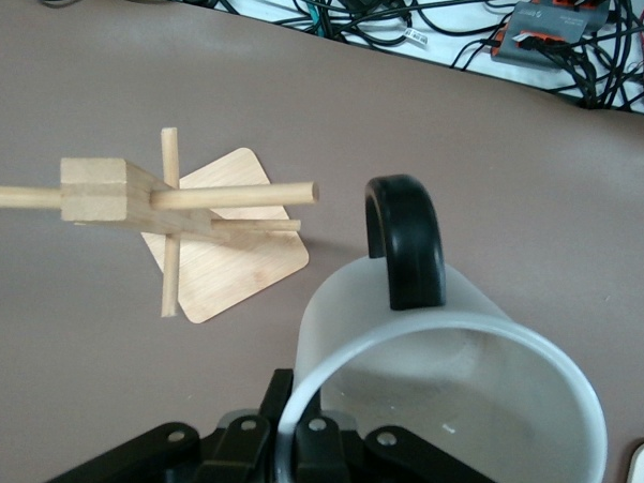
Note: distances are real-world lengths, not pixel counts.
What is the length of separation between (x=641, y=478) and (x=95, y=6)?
0.903 meters

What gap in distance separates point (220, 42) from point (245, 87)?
63 mm

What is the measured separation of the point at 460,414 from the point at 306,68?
1.487 ft

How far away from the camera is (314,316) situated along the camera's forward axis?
0.534 ft

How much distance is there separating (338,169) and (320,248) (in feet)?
0.329

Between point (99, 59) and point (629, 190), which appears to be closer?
point (99, 59)

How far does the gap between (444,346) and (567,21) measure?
509 millimetres

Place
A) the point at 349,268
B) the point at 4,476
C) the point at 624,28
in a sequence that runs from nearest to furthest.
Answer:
the point at 349,268 < the point at 4,476 < the point at 624,28

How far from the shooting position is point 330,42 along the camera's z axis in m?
0.521

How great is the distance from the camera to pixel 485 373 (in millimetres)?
179

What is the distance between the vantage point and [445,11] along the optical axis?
0.537 m

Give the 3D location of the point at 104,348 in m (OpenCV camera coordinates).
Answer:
(-0.256, 0.126, 0.483)

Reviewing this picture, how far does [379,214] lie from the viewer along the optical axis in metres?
0.121

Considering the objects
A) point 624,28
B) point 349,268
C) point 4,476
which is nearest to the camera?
point 349,268

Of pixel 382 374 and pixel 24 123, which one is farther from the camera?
pixel 24 123

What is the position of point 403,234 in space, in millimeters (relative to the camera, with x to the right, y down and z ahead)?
(22, -2, 115)

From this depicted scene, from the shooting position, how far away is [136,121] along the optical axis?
19.57 inches

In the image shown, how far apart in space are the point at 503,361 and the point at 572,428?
0.141 feet

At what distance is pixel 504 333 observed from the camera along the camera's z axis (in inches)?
4.35

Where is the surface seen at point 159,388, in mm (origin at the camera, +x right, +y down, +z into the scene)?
(-194, 175, 487)

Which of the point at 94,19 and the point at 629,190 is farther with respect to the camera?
the point at 629,190

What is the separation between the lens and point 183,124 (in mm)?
502

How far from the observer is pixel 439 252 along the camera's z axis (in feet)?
0.380
